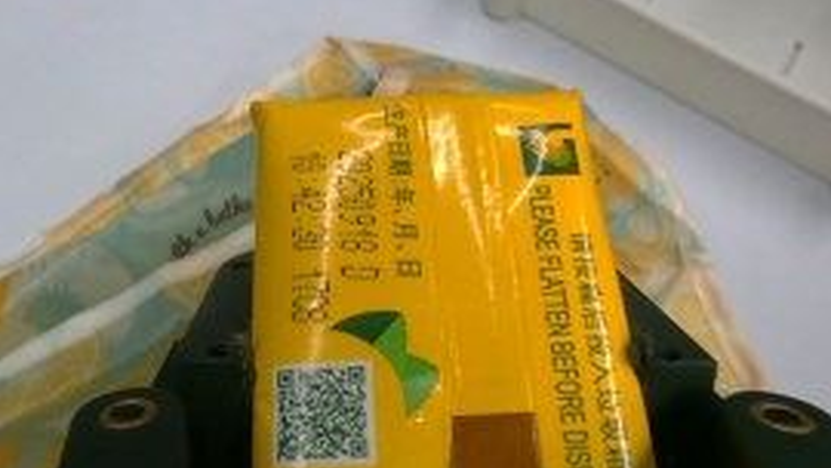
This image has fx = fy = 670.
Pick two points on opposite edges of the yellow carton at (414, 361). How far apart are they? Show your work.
Real size ≈ 4.3 cm
Opposite edges: (255, 364), (625, 358)
Apparent size = √((625 − 255)² + (364 − 358)²) = 370 px
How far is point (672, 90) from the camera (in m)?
0.27
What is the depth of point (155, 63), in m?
0.28
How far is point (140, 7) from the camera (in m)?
0.29
